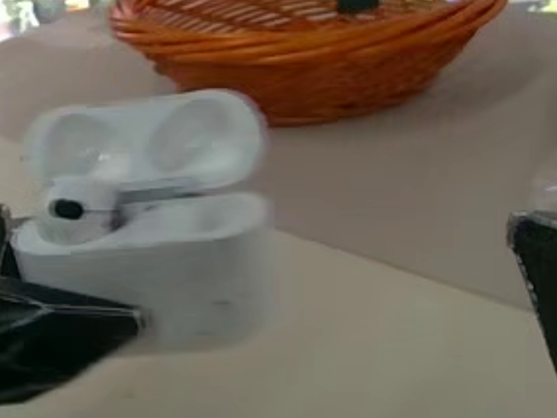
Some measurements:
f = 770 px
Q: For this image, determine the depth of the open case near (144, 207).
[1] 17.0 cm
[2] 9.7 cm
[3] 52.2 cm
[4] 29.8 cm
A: 1
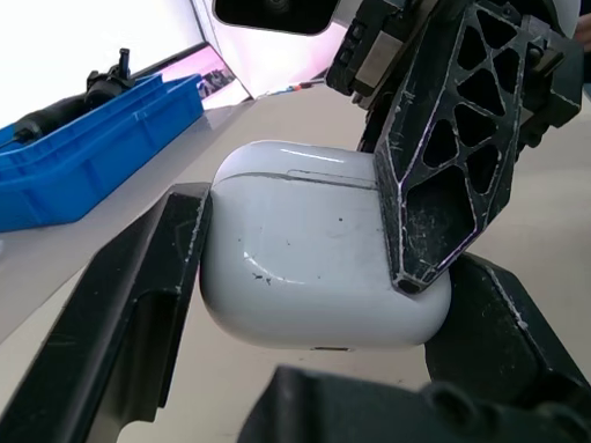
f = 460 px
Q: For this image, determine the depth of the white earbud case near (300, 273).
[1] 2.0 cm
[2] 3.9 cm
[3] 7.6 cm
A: 3
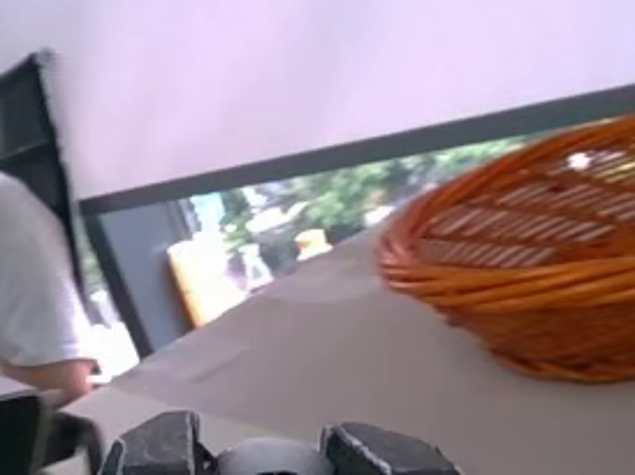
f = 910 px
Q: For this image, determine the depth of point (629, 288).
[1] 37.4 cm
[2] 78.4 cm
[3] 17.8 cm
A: 1
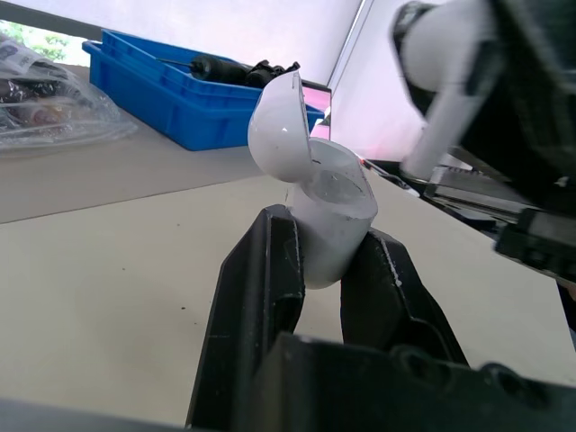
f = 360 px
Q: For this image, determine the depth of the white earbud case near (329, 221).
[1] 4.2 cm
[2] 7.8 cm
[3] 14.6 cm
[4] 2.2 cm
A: 2
